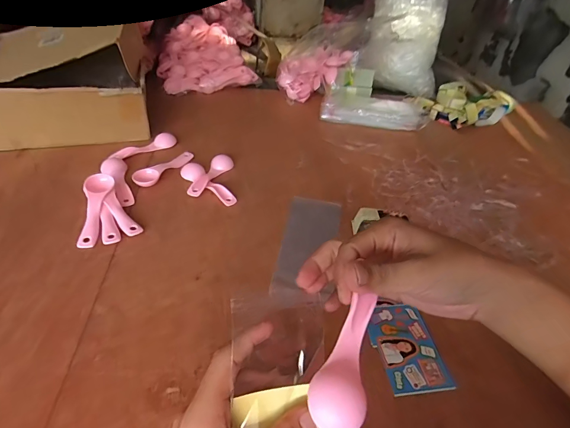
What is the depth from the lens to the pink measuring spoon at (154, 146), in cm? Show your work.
Opposite edges: (107, 157), (177, 141)
Real size across the view ≈ 11.8 cm
Size in the image = √((177 - 107)² + (157 - 141)²) = 72 px
Focal length ≈ 350 px
Depth = focal length × real size / size in the image = 350 × 11.8 / 72 = 57.4 cm
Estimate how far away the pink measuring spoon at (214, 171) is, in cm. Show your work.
Opposite edges: (186, 193), (230, 157)
Real size across the view ≈ 8.5 cm
Size in the image = √((230 - 186)² + (193 - 157)²) = 57 px
Depth = focal length × real size / size in the image = 350 × 8.5 / 57 = 52.2 cm
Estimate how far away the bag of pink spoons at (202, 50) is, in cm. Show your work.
Opposite edges: (157, 76), (258, 76)
Real size across the view ≈ 24.9 cm
Size in the image = 258 - 157 = 101 px
Depth = focal length × real size / size in the image = 350 × 24.9 / 101 = 86.3 cm
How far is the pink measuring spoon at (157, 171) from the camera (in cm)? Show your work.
Opposite edges: (132, 180), (193, 157)
Real size across the view ≈ 9.9 cm
Size in the image = √((193 - 132)² + (180 - 157)²) = 65 px
Depth = focal length × real size / size in the image = 350 × 9.9 / 65 = 53.3 cm
